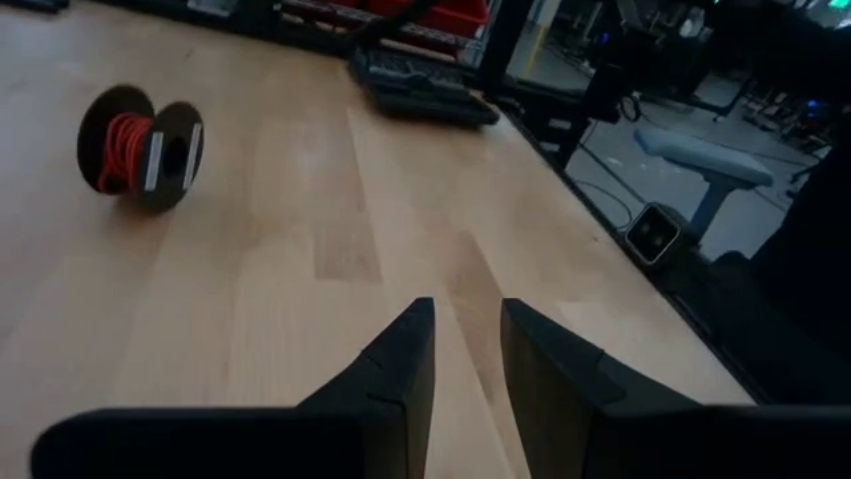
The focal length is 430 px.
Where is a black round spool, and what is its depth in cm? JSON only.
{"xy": [166, 168], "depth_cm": 25.1}
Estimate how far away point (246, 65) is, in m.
0.501
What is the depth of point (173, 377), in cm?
19.0
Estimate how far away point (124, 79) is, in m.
0.390
